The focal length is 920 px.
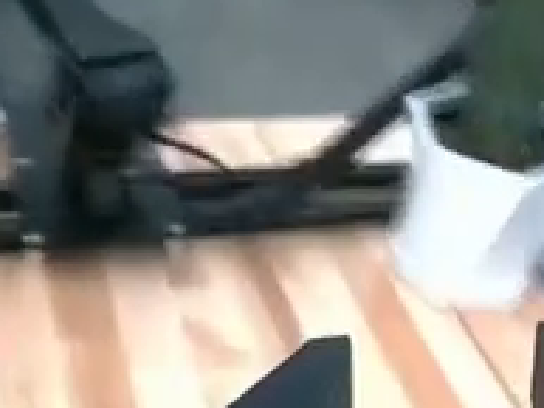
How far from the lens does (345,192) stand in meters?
0.84

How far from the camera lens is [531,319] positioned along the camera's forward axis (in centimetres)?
78.0

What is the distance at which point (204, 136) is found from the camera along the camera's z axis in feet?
2.97

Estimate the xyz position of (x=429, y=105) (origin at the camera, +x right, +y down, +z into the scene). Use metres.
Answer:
(0.130, -0.081, 0.740)

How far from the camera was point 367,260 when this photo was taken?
32.09 inches

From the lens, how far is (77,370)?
2.158 ft

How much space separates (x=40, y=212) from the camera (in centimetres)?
73.0

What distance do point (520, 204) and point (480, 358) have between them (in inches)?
5.39

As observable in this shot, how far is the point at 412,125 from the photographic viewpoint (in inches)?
29.17

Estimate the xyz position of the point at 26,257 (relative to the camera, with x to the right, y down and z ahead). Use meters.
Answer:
(-0.194, 0.043, 0.750)

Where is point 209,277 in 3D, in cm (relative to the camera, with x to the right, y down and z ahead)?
(-4.9, 6.1, 76.4)

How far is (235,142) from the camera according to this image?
90.1 cm

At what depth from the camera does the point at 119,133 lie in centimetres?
70.1

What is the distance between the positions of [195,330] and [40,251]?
0.15m
